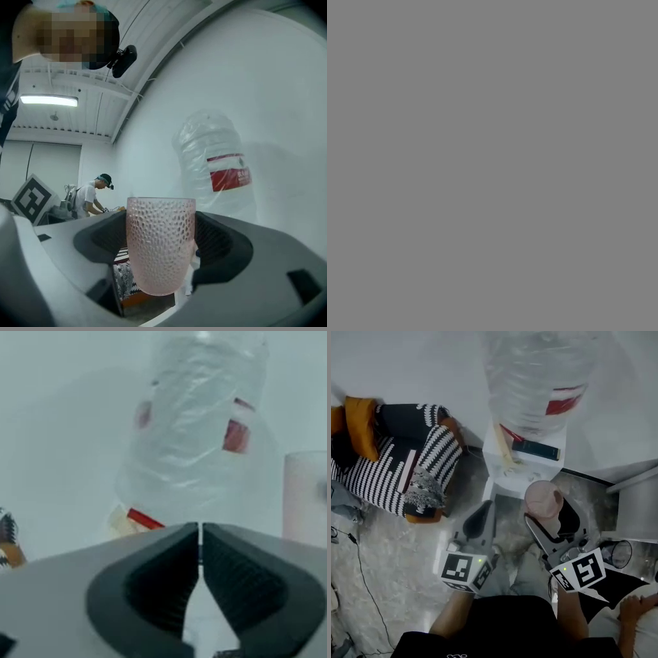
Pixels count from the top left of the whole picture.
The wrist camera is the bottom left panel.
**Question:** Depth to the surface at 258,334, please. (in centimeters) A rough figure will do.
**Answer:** It's roughly 26 centimeters from the lens.

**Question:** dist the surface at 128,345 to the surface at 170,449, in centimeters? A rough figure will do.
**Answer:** Around 44 centimeters.

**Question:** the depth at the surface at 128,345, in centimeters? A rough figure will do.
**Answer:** It's roughly 50 centimeters from the lens.

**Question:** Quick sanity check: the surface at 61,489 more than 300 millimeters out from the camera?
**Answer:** Yep

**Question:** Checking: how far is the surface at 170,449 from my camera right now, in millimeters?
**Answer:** It's about 328 millimeters away.

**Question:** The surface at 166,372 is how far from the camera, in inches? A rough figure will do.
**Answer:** The camera is 12 inches from the surface at 166,372.

